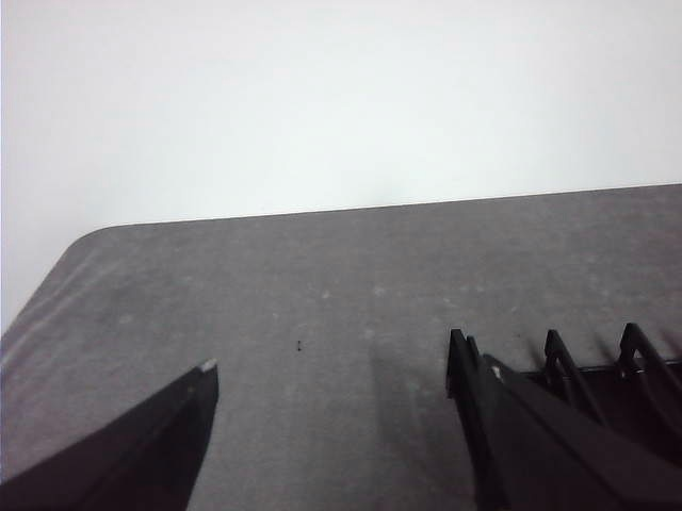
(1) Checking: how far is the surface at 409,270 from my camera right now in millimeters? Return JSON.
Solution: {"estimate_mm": 619}
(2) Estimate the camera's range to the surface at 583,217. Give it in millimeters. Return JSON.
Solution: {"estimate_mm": 691}
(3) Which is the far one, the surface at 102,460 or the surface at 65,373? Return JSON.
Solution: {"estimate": "surface at 65,373"}
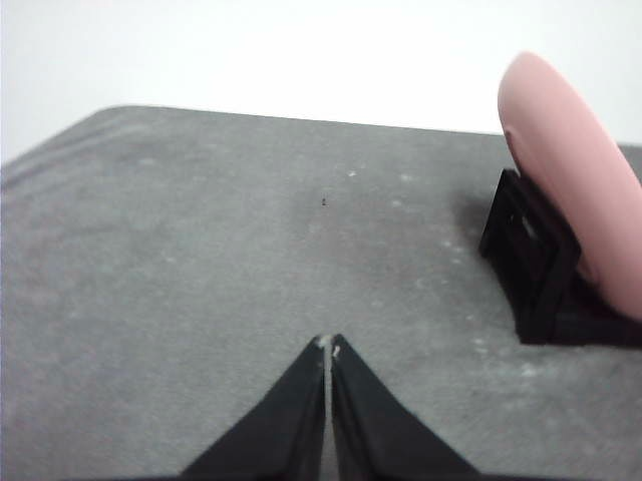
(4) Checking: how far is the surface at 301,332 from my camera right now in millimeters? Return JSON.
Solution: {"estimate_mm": 306}
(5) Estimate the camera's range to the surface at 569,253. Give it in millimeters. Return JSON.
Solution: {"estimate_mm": 273}
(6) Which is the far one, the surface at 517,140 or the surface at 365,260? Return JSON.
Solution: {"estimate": "surface at 365,260"}
